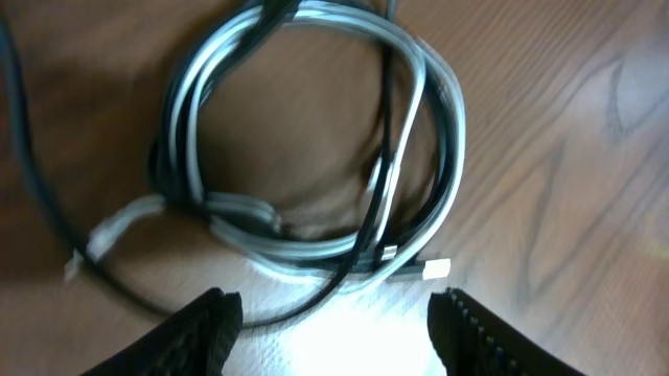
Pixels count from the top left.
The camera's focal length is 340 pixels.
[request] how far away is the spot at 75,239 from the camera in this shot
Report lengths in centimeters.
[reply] Approx. 14.1 cm
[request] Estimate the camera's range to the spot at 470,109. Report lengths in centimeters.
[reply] Approx. 20.4 cm
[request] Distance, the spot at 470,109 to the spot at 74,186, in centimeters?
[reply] Approx. 20.7 cm
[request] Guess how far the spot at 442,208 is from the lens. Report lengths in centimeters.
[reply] Approx. 19.7 cm
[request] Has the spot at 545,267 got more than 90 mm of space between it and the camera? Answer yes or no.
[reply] Yes
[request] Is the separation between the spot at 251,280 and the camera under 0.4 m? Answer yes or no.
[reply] Yes
